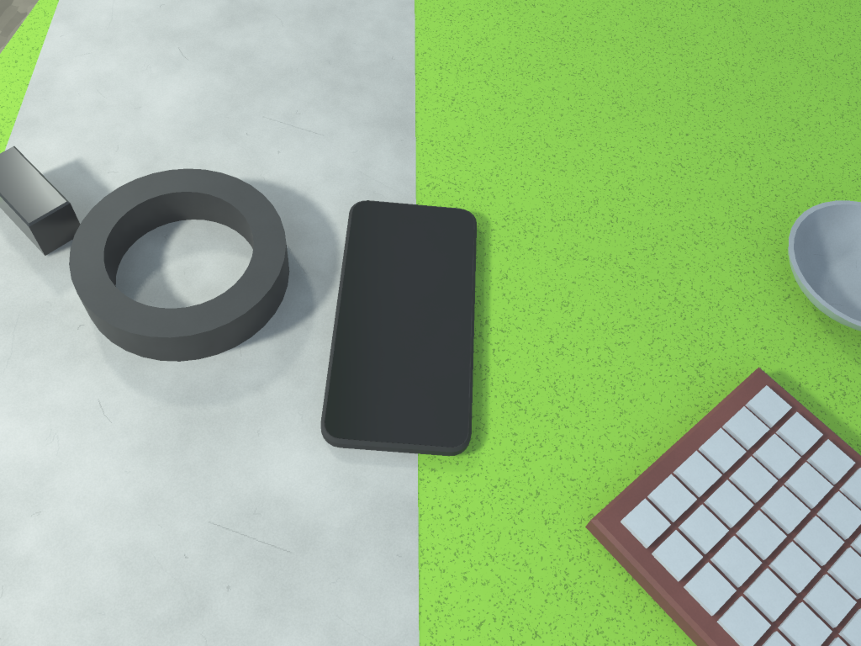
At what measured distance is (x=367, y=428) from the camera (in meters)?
0.388

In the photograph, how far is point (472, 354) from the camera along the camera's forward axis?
16.37 inches

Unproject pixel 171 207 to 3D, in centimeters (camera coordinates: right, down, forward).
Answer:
(-14.4, -6.4, 44.5)

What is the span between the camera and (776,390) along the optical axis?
41.0cm

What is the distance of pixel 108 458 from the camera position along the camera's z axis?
1.245 ft

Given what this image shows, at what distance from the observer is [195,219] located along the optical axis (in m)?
0.457

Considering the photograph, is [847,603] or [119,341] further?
[119,341]

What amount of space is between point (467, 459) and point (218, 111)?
10.82 inches

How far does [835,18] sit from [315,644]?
22.50 inches

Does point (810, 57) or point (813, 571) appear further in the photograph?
point (810, 57)

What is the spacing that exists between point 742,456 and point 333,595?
0.674 feet

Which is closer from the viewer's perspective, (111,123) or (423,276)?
(423,276)

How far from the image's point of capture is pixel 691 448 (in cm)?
39.0

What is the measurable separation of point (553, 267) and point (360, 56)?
206mm

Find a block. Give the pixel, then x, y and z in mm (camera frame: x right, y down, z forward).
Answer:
(34, 203), at (-209, -63, 422)

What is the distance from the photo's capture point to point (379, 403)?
39.6 centimetres

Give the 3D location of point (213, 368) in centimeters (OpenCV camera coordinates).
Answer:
(-11.1, 2.3, 40.9)

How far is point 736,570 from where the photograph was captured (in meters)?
0.356
